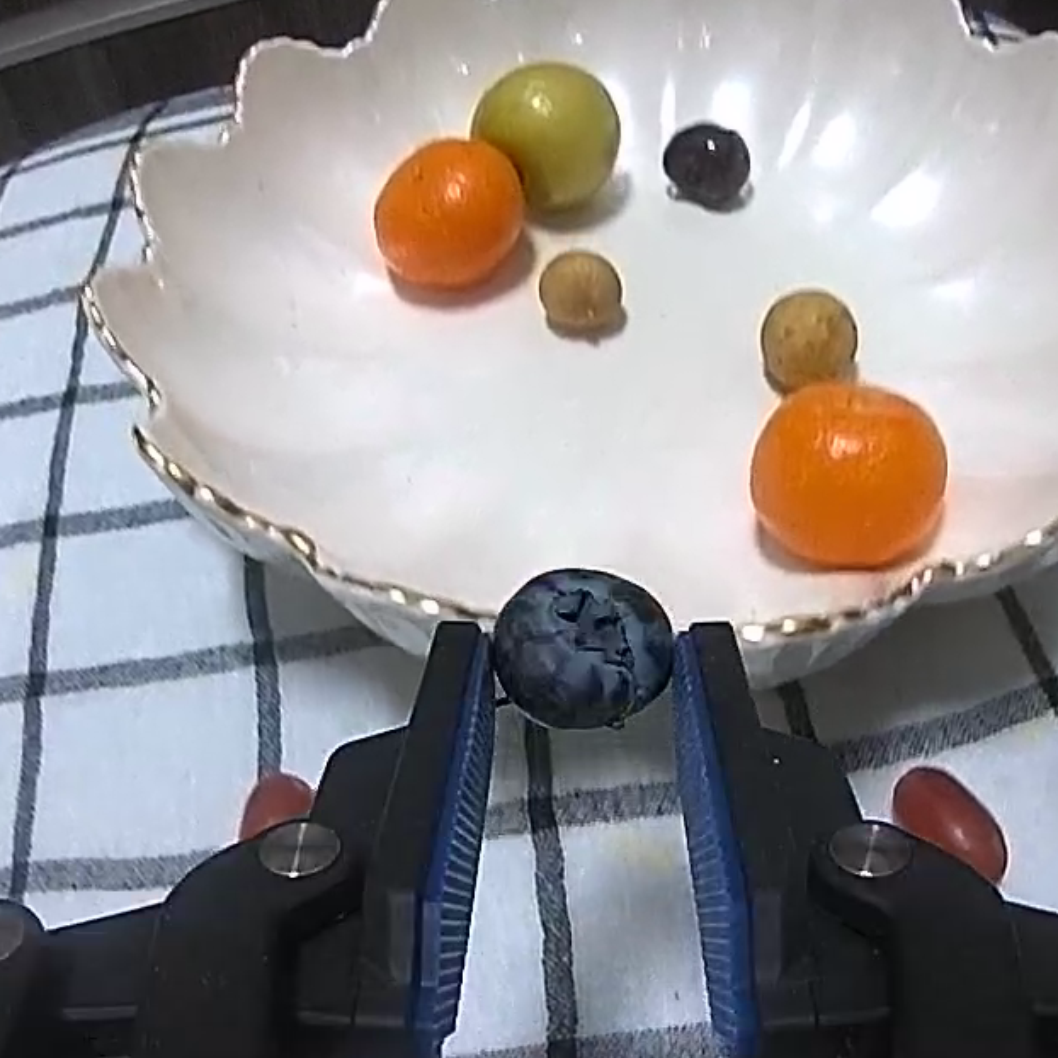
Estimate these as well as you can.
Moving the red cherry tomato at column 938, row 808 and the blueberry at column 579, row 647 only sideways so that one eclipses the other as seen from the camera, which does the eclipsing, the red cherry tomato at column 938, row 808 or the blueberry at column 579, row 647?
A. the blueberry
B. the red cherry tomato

A

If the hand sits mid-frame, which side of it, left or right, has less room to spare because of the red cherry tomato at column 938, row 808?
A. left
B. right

B

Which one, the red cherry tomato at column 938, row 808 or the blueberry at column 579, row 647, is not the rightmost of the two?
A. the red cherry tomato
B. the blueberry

B

